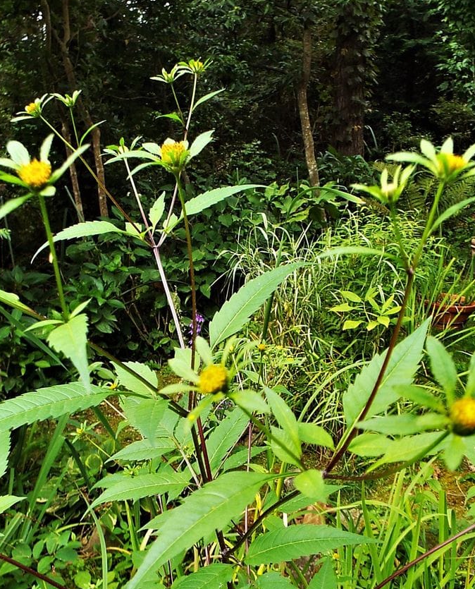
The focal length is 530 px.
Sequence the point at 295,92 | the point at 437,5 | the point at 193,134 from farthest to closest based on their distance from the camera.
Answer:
1. the point at 437,5
2. the point at 295,92
3. the point at 193,134

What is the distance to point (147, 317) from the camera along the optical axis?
3.48 meters

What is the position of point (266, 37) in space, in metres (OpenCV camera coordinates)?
(0.29, -2.51, 5.42)

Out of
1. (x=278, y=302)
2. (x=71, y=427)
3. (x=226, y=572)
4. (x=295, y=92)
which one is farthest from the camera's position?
(x=295, y=92)

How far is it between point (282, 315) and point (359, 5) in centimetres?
313

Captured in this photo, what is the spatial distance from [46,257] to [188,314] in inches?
38.1

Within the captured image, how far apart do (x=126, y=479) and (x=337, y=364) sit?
6.18 feet

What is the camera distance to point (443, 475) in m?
2.15

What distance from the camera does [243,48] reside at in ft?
16.0

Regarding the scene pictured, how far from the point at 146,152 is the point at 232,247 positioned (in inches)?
114

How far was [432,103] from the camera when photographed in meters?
8.92

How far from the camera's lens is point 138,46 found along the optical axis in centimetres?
431

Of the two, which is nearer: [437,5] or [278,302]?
[278,302]

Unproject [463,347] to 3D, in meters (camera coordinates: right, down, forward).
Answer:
(1.28, 0.30, 3.02)

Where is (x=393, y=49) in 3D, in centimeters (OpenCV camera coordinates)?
(254, -396, 897)

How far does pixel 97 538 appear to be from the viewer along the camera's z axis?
174 centimetres

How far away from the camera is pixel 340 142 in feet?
17.4

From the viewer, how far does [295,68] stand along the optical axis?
16.9ft

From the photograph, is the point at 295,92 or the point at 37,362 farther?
the point at 295,92

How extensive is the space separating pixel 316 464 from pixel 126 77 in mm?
3440

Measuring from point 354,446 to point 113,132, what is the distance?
386 cm

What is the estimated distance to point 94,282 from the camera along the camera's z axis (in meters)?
3.18

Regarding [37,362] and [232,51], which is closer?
[37,362]
